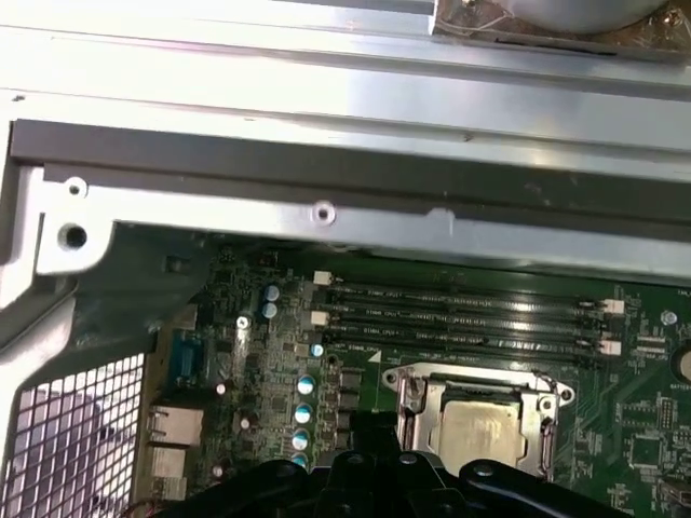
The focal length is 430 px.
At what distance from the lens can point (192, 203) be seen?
0.277ft

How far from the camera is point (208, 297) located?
0.23 meters

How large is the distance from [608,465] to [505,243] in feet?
0.69

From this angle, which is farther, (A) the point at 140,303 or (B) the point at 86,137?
(A) the point at 140,303

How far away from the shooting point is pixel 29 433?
4.94 inches

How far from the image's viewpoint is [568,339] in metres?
0.23

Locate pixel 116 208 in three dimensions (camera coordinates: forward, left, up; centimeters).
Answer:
(8.5, 4.5, 1.1)

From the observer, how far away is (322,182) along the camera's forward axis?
0.272ft

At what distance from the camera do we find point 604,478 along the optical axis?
8.85 inches

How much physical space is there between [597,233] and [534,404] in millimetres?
166

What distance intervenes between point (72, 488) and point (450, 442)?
0.17 metres

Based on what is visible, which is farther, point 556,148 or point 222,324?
point 556,148

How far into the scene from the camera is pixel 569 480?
0.23 m

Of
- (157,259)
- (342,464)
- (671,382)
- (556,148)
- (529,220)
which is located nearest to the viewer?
(529,220)

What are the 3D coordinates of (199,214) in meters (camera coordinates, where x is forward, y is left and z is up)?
(0.084, 0.028, 0.010)

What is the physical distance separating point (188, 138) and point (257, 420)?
18.1cm

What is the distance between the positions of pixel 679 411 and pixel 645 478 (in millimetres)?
40

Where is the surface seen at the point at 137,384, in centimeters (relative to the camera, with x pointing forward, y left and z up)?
(19.0, 9.2, -5.4)

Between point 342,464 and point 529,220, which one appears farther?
point 342,464

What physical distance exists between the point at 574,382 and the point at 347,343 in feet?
0.41

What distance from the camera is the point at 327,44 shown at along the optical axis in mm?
263

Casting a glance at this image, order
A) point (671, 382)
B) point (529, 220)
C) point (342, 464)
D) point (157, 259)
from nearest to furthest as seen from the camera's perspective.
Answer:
point (529, 220)
point (342, 464)
point (157, 259)
point (671, 382)

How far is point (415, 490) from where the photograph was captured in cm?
9.7
